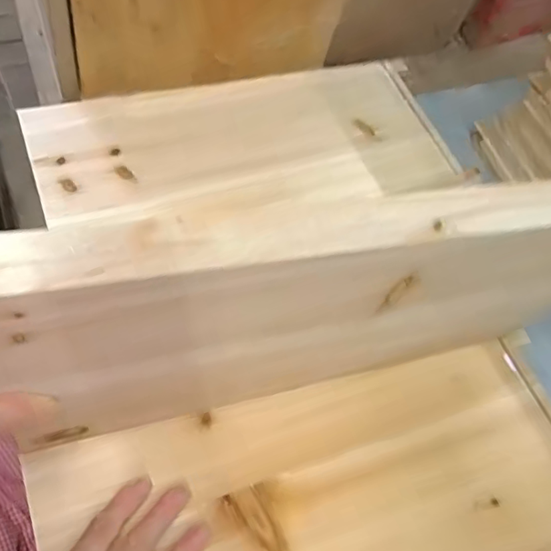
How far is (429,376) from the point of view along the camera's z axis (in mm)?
478

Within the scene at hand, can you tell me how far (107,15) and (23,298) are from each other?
398mm

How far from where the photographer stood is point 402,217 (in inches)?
11.35

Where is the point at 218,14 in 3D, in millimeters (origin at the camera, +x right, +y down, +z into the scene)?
(-62, -252, 544)

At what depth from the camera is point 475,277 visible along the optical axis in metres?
0.369

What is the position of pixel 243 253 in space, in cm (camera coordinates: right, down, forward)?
(-1.7, -0.9, 25.0)

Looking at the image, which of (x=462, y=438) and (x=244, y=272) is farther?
(x=462, y=438)

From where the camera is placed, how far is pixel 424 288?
35.1cm

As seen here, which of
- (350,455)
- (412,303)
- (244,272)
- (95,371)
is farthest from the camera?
(350,455)

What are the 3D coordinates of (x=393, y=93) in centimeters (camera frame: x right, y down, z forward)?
(12.2, -19.6, 64.4)

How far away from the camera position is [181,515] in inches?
14.61

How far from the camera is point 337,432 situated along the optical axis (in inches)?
17.12

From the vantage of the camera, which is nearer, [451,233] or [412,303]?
[451,233]

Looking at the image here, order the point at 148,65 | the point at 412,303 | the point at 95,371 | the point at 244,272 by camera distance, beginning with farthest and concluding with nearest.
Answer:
the point at 148,65
the point at 412,303
the point at 95,371
the point at 244,272

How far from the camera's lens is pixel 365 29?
2.088 ft

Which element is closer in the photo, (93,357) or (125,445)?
(93,357)

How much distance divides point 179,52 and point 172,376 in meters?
0.371

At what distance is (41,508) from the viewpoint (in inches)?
13.86

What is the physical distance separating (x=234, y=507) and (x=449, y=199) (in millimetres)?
256

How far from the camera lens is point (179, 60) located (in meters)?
0.573

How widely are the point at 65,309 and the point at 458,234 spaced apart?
207 mm

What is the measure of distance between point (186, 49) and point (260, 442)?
0.403 metres

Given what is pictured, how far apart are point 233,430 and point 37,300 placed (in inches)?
9.49
